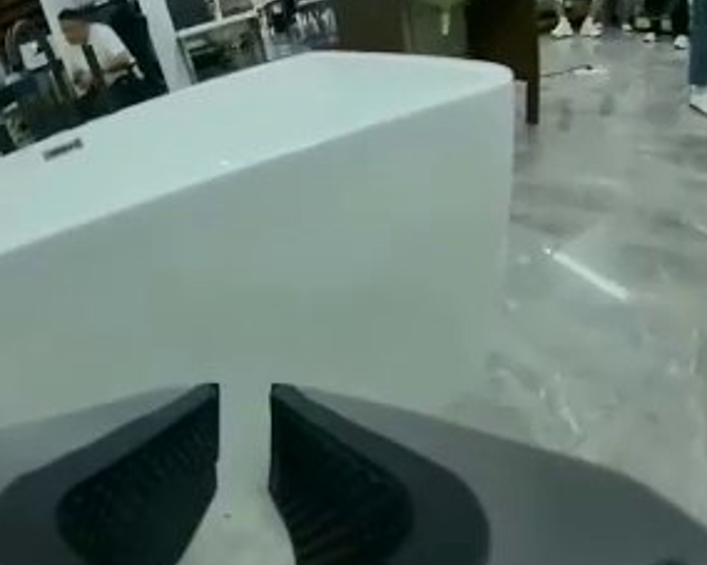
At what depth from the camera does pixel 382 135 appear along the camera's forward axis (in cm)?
36.7

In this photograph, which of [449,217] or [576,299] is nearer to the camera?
[449,217]

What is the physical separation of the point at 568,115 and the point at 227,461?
6.917 feet

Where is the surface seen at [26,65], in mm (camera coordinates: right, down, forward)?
(-3533, -2341, 2646)

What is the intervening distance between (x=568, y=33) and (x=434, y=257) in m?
4.42

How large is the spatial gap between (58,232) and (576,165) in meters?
1.67

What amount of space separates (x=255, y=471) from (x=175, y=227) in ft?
1.56

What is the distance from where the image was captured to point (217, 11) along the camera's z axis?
2.78 metres

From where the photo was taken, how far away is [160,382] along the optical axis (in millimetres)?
409

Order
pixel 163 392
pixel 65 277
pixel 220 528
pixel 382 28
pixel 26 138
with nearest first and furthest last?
1. pixel 65 277
2. pixel 163 392
3. pixel 220 528
4. pixel 382 28
5. pixel 26 138

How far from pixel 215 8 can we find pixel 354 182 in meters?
3.67

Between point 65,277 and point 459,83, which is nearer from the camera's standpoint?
point 65,277

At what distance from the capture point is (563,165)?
1.43 meters

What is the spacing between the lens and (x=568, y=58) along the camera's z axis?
2706 mm

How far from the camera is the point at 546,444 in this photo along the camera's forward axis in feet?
2.27

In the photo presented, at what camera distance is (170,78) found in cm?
271.4

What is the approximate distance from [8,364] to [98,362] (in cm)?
10.3

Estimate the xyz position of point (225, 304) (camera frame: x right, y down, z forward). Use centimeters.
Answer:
(-13.4, 2.7, 38.8)

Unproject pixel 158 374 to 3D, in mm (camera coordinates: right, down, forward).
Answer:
(-219, 116, 400)

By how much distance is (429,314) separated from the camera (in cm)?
57.4

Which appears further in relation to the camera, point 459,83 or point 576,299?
point 576,299

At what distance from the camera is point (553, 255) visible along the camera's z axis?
106.3 cm

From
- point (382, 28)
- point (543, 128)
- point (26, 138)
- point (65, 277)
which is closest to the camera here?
point (65, 277)
